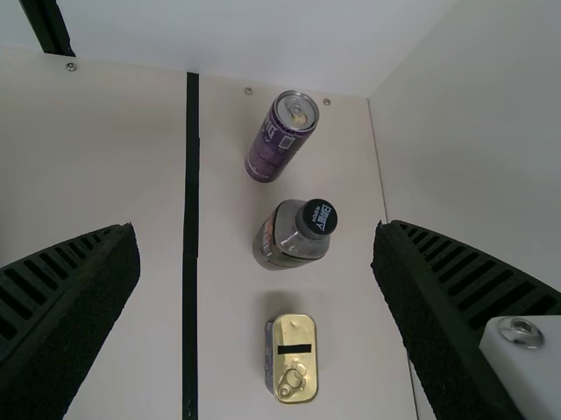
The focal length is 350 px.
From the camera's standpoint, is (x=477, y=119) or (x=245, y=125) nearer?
(x=477, y=119)

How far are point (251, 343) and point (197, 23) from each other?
1.400 ft

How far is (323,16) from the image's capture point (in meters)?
0.458

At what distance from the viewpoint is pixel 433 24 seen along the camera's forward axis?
0.481m

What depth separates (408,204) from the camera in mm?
526

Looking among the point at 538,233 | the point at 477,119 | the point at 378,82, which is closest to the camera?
the point at 538,233

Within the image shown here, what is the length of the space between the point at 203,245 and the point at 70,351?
39.7 centimetres

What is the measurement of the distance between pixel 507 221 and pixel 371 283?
0.210 meters

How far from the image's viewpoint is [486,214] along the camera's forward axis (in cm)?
39.9

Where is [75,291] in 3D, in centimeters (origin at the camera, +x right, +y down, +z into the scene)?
(-4.6, 1.8, 7.6)

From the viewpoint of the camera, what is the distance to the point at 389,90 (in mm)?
576

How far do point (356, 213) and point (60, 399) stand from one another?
0.513m

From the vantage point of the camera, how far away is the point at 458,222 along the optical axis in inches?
17.20

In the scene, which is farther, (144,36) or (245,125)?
(245,125)

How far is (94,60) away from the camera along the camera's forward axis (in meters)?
0.498

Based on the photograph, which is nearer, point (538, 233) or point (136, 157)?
point (538, 233)

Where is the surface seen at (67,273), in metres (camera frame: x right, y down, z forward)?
(-0.051, 0.015, 0.081)

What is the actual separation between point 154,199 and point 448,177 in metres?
0.393

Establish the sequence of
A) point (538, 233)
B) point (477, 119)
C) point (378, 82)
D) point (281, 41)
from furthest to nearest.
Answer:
point (378, 82)
point (281, 41)
point (477, 119)
point (538, 233)

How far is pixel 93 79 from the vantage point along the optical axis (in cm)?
48.8

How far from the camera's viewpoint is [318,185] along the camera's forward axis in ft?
1.798

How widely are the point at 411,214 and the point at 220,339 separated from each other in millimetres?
327

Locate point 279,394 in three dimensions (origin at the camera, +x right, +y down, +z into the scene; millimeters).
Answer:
(-2, 212, 392)
